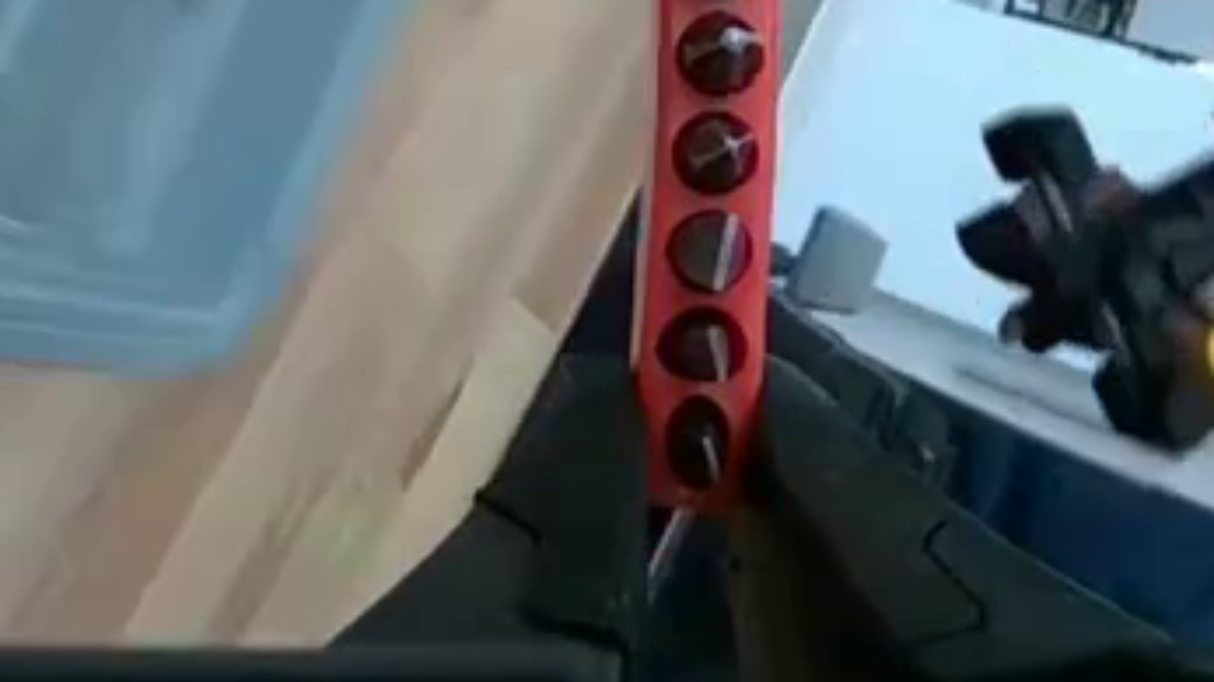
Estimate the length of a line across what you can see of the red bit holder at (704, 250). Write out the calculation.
Physical size ≈ 1.0 cm
Opposite edges: (646, 203), (768, 209)
Size in the image = √((768 - 646)² + (209 - 203)²) = 122 px
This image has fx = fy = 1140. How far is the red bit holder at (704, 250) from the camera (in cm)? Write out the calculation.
Distance from the camera = focal length · physical size / size in the image = 1140 · 1.0 / 122 = 9.3 cm
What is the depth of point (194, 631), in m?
0.217
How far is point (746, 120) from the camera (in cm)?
9.5
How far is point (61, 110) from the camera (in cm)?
14.4
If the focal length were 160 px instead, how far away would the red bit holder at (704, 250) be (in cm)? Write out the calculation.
Distance from the camera = focal length · physical size / size in the image = 160 · 1.0 / 122 = 1.3 cm
